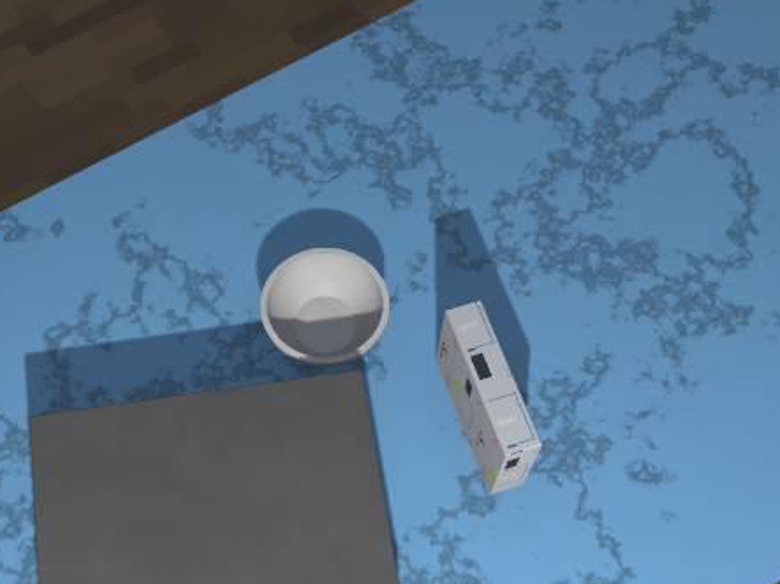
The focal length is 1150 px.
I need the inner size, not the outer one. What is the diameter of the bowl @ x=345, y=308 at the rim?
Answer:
About 0.081 m
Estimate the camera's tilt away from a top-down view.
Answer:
About 27 degrees
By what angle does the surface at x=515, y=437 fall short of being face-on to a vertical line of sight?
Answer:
About 0 degrees
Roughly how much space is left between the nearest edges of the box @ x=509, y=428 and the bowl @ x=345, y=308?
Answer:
About 0.039 m
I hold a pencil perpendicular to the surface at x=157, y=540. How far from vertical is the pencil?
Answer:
About 0 degrees
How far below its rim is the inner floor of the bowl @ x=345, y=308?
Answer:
About 0.032 m
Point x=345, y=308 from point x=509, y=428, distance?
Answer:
About 0.176 m
